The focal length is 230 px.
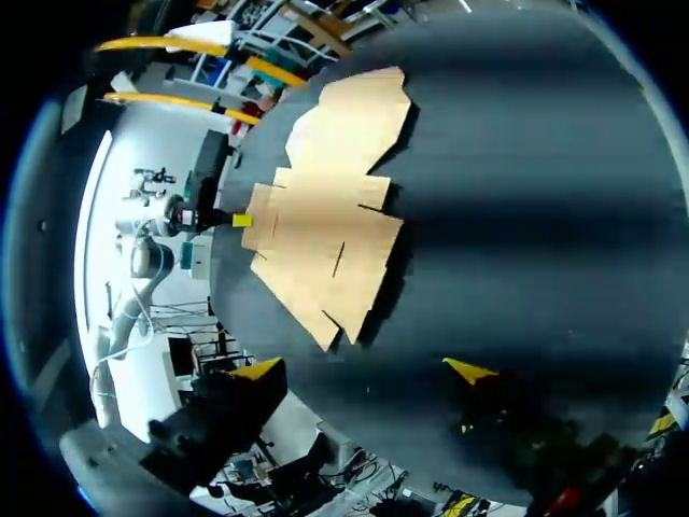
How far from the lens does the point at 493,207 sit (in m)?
0.161

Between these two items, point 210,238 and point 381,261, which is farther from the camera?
point 210,238

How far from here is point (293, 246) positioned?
335 millimetres

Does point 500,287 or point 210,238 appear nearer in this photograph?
point 500,287

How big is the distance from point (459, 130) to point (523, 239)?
0.126 meters

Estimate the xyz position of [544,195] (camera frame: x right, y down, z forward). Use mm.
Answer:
(151, -66, 130)

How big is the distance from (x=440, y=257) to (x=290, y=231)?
24.4cm

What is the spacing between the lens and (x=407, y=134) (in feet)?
0.716

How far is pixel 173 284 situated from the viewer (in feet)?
7.499

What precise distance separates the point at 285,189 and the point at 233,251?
12.53 inches

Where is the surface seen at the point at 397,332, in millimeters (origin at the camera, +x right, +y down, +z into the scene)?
(38, 56, 219)

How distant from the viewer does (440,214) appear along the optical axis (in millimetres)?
194

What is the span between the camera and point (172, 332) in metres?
1.531

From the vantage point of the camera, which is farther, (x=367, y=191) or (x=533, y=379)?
(x=367, y=191)

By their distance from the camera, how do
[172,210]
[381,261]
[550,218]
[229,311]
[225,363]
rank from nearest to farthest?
1. [550,218]
2. [381,261]
3. [172,210]
4. [229,311]
5. [225,363]

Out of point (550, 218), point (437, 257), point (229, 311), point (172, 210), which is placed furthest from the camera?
point (229, 311)

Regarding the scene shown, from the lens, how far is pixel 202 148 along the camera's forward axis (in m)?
1.063

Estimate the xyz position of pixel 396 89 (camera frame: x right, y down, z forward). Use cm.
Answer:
(4.9, -25.0, 22.2)

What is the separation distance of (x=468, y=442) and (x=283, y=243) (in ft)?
1.219

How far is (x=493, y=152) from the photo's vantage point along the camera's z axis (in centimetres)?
15.7

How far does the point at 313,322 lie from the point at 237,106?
12.617ft

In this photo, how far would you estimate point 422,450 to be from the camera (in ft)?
0.607

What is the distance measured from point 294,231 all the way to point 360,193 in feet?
0.437
